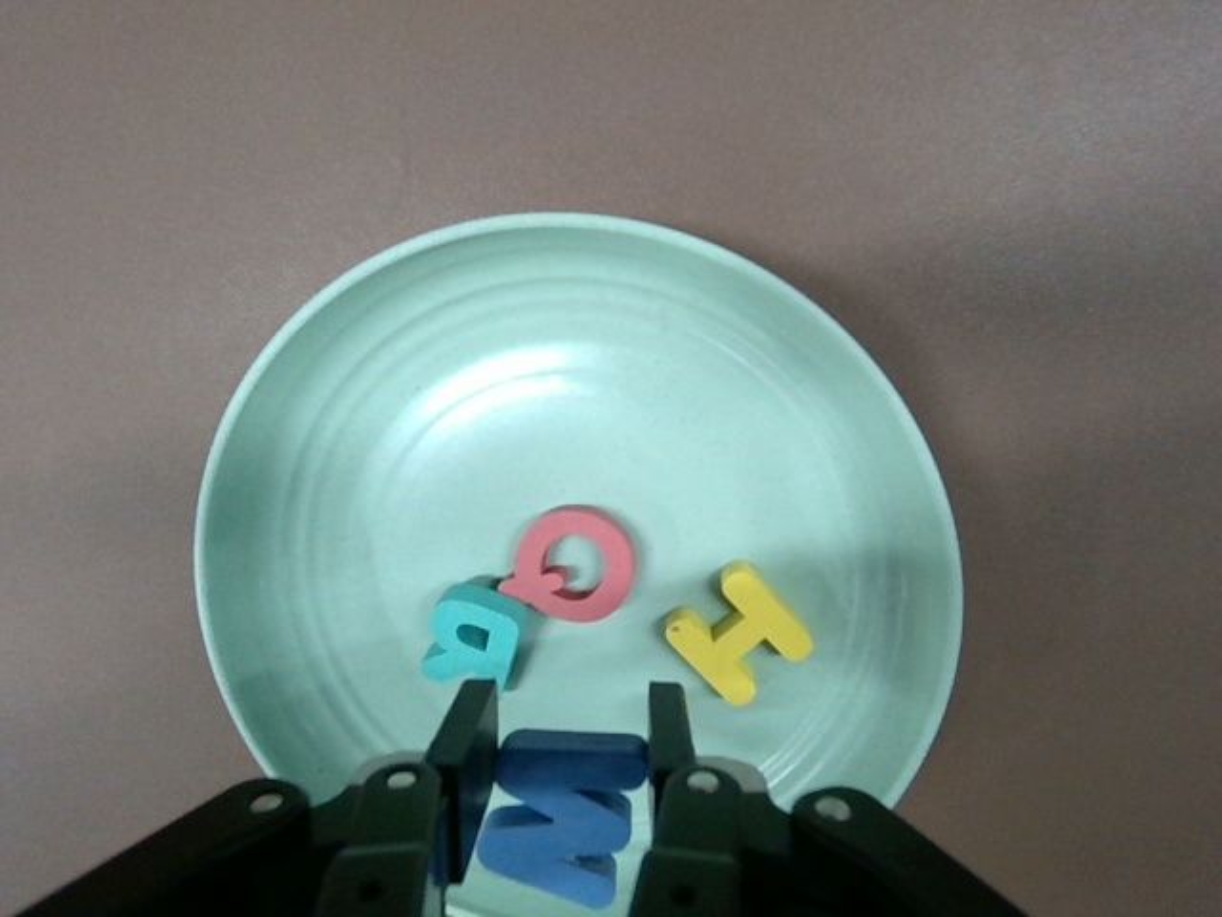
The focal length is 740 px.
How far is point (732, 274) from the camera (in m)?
0.168
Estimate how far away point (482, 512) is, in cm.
21.1
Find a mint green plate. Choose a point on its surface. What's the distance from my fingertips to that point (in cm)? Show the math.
Where the fingertips would meet: at (570, 746), depth ≈ 16.4 cm
Mint green plate: at (503, 371), depth ≈ 20.1 cm
Ahead = object depth - fingertip depth = 20.1 - 16.4 = 3.7 cm
Right of the fingertips ≈ -2.1 cm
Down from the fingertips ≈ -8.8 cm
Distance = √(ahead² + right² + down²) = √(3.7² + (-2.1)² + (-8.8)²) = 9.8 cm
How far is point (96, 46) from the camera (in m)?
0.199
